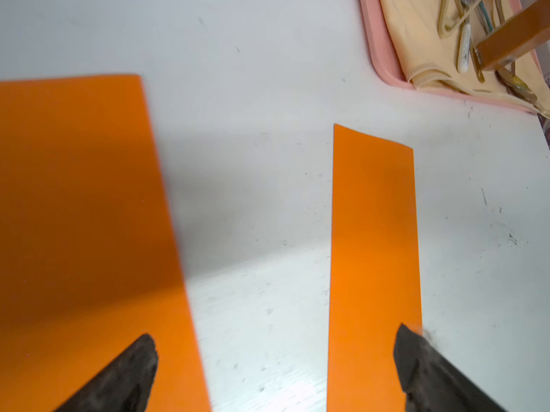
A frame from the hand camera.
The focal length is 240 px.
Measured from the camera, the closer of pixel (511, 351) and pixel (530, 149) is pixel (511, 351).
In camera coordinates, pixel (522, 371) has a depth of 28 cm.
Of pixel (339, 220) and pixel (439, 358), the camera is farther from pixel (339, 220).
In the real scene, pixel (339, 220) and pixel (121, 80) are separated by 20 cm, point to point.
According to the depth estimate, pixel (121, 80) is 18 cm from the camera.
